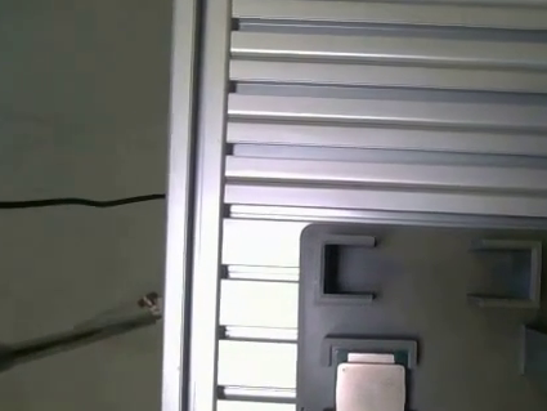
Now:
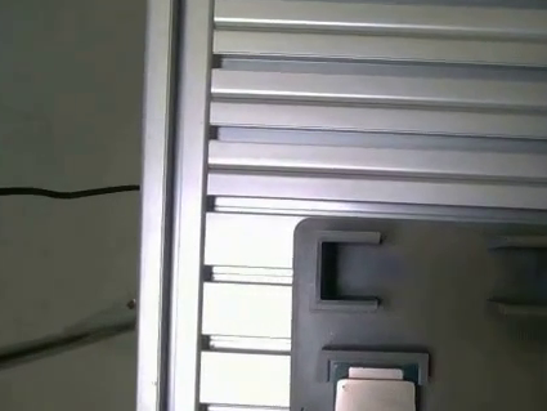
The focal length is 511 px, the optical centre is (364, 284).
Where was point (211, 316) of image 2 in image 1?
[227, 309]
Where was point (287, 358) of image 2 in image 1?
[294, 346]
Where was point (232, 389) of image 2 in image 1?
[246, 373]
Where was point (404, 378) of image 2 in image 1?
[396, 362]
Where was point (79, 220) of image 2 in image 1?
[88, 222]
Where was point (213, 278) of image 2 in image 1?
[229, 276]
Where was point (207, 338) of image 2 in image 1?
[224, 328]
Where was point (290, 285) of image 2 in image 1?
[297, 282]
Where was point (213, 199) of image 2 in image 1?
[229, 206]
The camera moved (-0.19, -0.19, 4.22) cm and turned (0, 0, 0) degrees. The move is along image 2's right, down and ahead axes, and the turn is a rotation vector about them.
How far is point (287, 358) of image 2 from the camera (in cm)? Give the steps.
Match in image 1: (294, 346)
Lens distortion: small
Without the rotation = (294, 346) rotated by (0, 0, 0) degrees = (294, 346)
Shift in y = 346 - 358 = -12 px
Pixels from centre = 346 - 284 = 62 px
Depth = (focal length * move down - pixels from centre * move ahead) / shift = (511 * (-0.19) - 62 * 4.22) / (-12) = (-97.09 - 261.64) / (-12) = -358.73 / (-12) = 29.9 cm
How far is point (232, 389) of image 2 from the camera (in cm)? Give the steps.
Match in image 1: (246, 373)
Lens distortion: small
Without the rotation = (246, 373) rotated by (0, 0, 0) degrees = (246, 373)
Shift in y = 373 - 389 = -16 px
Pixels from centre = 373 - 284 = 89 px
Depth = (focal length * move down - pixels from centre * move ahead) / shift = (511 * (-0.19) - 89 * 4.22) / (-16) = (-97.09 - 375.58) / (-16) = -472.67 / (-16) = 29.5 cm
